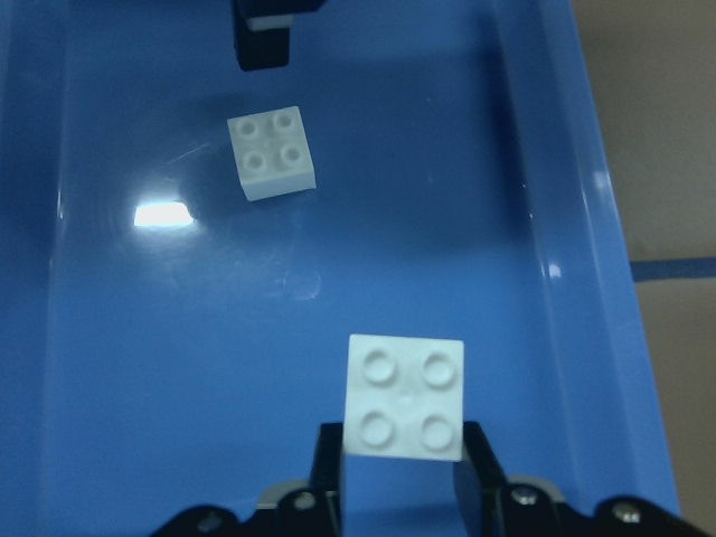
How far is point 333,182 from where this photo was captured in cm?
24.2

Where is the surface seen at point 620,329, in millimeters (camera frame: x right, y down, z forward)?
(101, 24, 203)

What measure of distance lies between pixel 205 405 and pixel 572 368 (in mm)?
155

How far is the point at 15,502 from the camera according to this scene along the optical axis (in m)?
0.20

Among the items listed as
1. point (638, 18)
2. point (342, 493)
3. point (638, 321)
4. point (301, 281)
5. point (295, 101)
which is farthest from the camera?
point (638, 18)

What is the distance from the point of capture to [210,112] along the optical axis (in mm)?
249

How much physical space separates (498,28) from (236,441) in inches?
9.25

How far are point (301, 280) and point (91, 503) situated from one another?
122 millimetres

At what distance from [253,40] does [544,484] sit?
185 mm

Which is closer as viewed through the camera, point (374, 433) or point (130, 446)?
point (374, 433)

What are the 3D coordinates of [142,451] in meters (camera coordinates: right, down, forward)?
(-0.089, 0.074, 0.211)

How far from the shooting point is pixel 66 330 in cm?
22.2

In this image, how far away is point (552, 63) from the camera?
23.2 centimetres

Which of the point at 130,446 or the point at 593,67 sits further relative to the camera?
the point at 593,67

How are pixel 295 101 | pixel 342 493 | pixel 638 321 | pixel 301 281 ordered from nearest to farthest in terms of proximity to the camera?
1. pixel 342 493
2. pixel 638 321
3. pixel 301 281
4. pixel 295 101

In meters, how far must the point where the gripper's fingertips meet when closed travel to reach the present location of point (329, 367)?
0.07

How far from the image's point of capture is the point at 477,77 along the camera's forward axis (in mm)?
259

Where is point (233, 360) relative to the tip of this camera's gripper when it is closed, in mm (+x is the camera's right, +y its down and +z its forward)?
(-66, -18, 61)

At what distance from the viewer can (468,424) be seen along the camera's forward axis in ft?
0.51

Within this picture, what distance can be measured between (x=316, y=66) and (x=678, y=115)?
7.22 inches

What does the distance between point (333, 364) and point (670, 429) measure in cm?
14.8

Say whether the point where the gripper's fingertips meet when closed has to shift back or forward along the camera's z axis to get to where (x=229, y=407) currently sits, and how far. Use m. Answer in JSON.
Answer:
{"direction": "forward", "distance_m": 0.057}

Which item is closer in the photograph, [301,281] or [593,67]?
[301,281]

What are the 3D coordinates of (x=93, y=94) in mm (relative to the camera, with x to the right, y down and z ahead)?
(-128, -83, 249)

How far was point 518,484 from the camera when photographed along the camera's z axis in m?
0.12

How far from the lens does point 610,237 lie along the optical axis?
0.693 feet

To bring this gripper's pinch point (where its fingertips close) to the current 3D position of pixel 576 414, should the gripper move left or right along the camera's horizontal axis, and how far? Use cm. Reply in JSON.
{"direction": "right", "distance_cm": 7.9}
